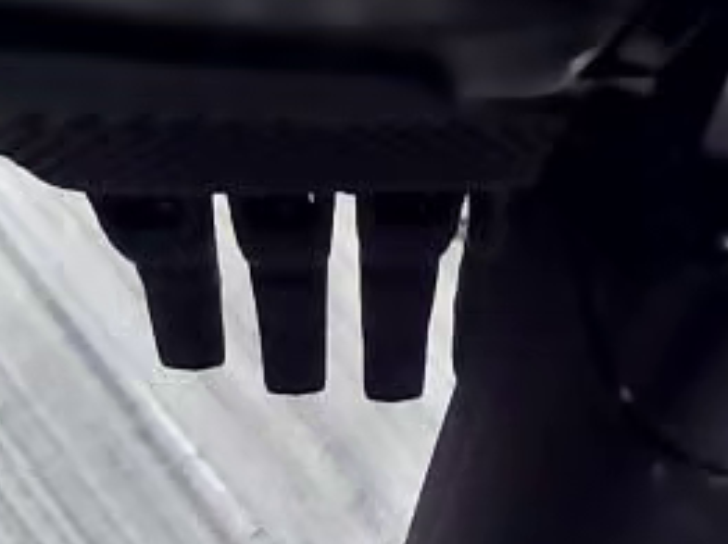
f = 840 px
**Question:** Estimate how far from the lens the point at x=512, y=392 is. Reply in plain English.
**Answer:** It's about 67 mm away.

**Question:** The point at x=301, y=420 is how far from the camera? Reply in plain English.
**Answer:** That's 691 mm.

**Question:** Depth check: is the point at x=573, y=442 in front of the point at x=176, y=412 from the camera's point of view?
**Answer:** Yep.

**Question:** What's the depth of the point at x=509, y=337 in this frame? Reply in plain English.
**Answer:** It's 69 mm away.

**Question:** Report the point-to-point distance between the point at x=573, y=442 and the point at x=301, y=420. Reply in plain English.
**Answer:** That's roughly 644 mm.

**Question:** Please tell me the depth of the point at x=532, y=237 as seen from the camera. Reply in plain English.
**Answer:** Approximately 69 mm.

